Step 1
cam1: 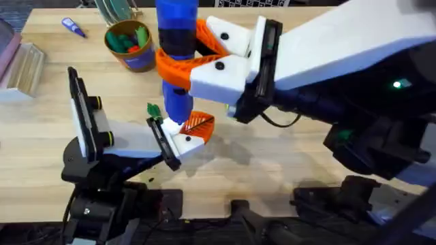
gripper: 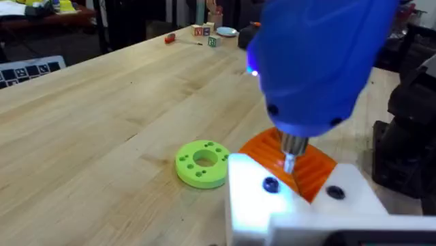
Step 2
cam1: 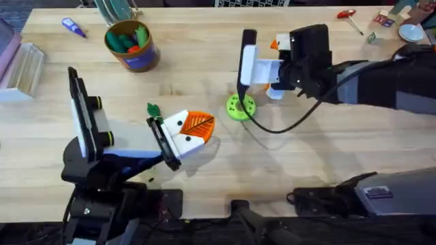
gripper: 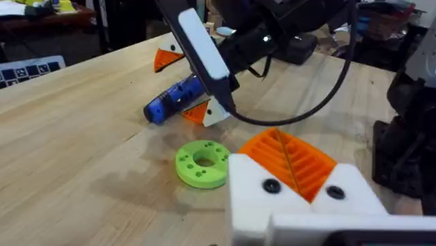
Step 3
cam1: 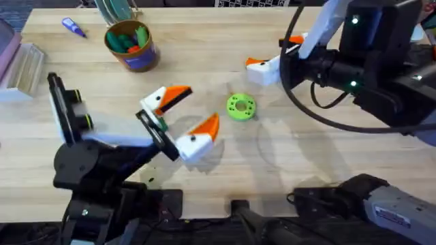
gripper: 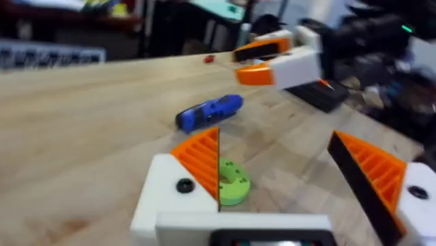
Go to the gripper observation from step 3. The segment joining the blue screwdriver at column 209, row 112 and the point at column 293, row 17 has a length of 1796 mm.
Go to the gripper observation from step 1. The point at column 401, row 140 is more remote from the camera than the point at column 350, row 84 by 327 mm.
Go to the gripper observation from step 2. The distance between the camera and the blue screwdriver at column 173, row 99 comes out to 477 mm.
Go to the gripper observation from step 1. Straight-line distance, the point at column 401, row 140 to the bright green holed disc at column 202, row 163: 331 mm.
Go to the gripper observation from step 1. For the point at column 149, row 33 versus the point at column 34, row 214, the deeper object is the point at column 149, row 33.
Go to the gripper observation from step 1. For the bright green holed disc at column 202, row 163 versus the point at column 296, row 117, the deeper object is the bright green holed disc at column 202, row 163.
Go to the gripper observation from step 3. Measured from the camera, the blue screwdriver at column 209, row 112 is 512 mm away.
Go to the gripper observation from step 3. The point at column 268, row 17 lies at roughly 1669 mm from the camera.
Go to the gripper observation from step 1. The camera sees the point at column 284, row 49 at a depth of 85 mm.
